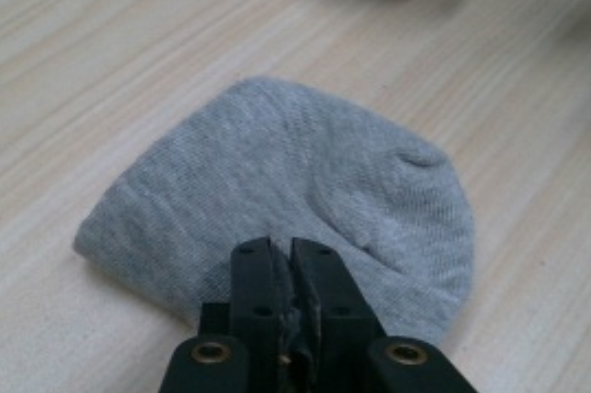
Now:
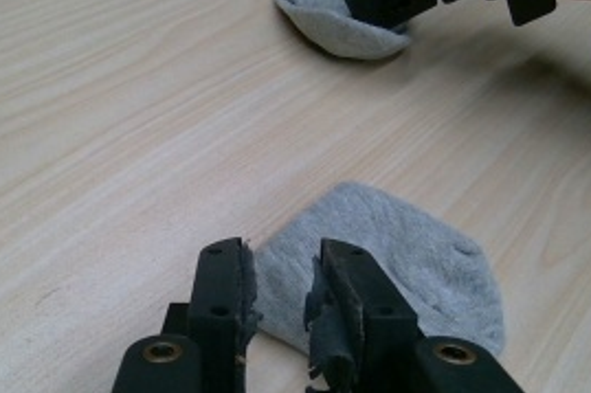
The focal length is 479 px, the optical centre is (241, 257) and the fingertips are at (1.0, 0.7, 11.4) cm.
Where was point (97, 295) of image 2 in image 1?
out of view
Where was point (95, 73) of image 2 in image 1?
[11, 49]
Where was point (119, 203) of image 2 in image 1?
[37, 248]
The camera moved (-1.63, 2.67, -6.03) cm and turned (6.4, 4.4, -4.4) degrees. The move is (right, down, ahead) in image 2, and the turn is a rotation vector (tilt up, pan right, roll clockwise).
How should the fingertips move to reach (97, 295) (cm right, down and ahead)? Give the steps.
Same point in image 1: out of view, so can't triangulate
Depth ≈ 15.6 cm
Right of the camera = (x − centre x) × depth ÷ focal length = (97 − 241) × 15.6 ÷ 479 = -4.7 cm
Down from the camera = (y − centre y) × depth ÷ focal length = (295 − 257) × 15.6 ÷ 479 = 1.2 cm
From the fingertips = (right, down, depth) − fingertips = (-4.7, 1.2, 15.6) − (1.0, 0.7, 11.4) = (-5.7, 0.5, 4.2) cm
Would closing now pinch that exact spot? no
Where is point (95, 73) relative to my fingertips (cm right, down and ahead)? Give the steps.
Same point in image 1: (11, 49)
Lens distortion: small
With the camera's turn undone = (11, 49) rotated by (-6.4, -4.4, 4.4) degrees = (-10, 85)
Shift in x = -10 − 95 = -105 px
Pixels from centre = -10 − 241 = -251 px
Depth = (focal length × move right − pixels from centre × move ahead) ÷ shift = (479 × (-1.63) − (-251) × (-6.03)) ÷ (-105) = (-780.77 − 1513.53) ÷ (-105) = -2294.3 ÷ (-105) = 21.9 cm
Right of the camera = (x − centre x) × depth ÷ focal length = (95 − 241) × 21.9 ÷ 479 = -6.7 cm
Down from the camera = (y − centre y) × depth ÷ focal length = (73 − 257) × 21.9 ÷ 479 = -8.4 cm
From the fingertips = (right, down, depth) − fingertips = (-6.7, -8.4, 21.9) − (1.0, 0.7, 11.4) = (-7.7, -9.1, 10.5) cm
Would closing now pinch that exact spot? no
